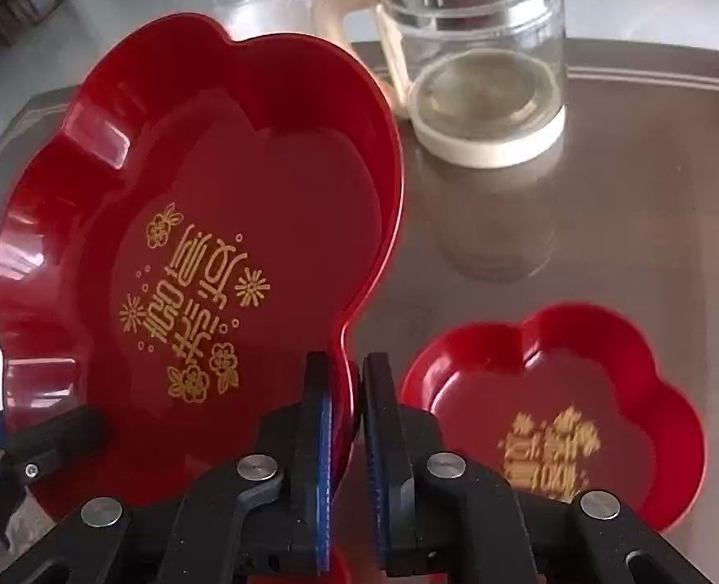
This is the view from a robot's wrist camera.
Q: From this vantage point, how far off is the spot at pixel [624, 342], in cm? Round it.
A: 27 centimetres
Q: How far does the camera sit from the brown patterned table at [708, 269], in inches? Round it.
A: 12 inches
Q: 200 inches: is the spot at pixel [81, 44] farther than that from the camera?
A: no
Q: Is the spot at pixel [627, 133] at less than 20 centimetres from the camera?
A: no
